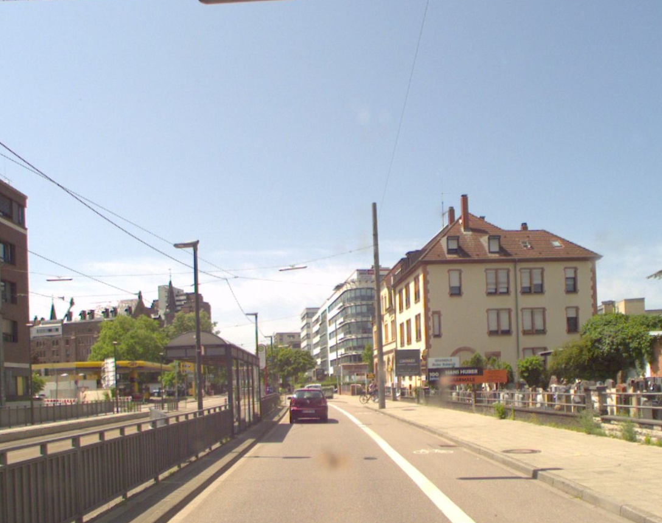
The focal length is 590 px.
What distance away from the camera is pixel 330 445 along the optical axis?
14931 millimetres

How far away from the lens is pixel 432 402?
3268 centimetres

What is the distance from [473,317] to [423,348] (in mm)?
4835

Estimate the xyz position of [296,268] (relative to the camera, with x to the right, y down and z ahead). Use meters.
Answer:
(-2.10, 0.54, 36.12)

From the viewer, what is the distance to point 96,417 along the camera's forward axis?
34178mm

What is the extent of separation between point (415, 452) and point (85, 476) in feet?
28.6

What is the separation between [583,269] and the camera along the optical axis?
50.8m

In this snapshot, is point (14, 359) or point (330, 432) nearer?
point (330, 432)

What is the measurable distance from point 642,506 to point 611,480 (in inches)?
69.0

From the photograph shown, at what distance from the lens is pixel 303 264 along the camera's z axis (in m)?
36.3

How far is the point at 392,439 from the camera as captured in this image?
16.1 metres

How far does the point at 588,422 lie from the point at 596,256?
1589 inches

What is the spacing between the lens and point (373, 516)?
6.55 m

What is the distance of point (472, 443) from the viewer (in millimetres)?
13712

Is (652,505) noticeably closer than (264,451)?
Yes

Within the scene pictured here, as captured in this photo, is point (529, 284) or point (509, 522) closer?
point (509, 522)

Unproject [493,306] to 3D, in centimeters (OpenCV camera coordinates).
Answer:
(1348, 383, 4957)

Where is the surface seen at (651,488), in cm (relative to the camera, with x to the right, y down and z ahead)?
(421, 292, 737)

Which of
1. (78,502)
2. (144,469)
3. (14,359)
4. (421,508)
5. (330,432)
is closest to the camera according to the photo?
(78,502)

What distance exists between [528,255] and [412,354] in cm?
1266

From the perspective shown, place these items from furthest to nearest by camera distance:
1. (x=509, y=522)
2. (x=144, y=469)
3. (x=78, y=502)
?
(x=144, y=469) > (x=509, y=522) > (x=78, y=502)

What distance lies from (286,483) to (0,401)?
132 feet

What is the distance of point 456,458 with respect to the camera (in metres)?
11.9
